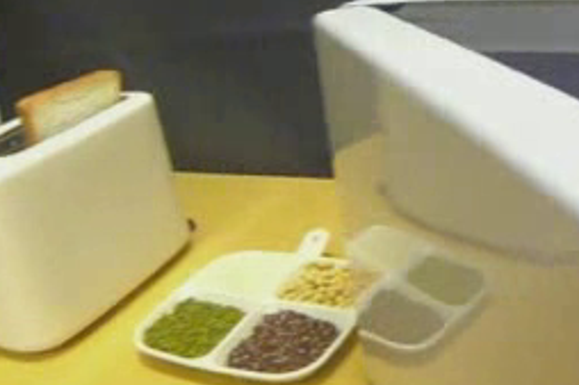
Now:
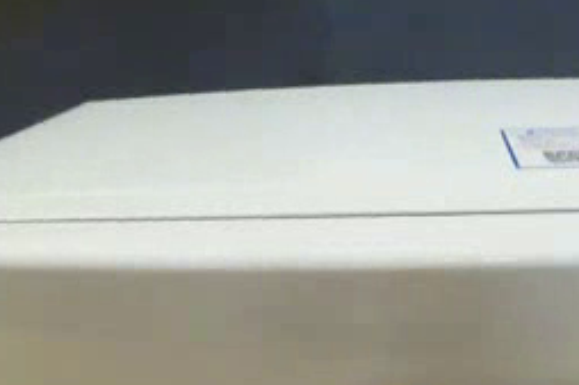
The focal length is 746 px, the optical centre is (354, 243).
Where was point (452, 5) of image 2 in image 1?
out of view
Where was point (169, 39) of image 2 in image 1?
out of view
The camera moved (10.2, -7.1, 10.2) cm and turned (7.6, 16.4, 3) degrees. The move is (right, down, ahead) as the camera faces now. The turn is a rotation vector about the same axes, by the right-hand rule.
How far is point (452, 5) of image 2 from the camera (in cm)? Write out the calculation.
Match in image 1: out of view, so can't triangulate
Depth by eye ~ 56.1 cm
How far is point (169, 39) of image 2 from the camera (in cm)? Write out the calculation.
Match in image 1: out of view, so can't triangulate
Depth by eye ~ 60.3 cm
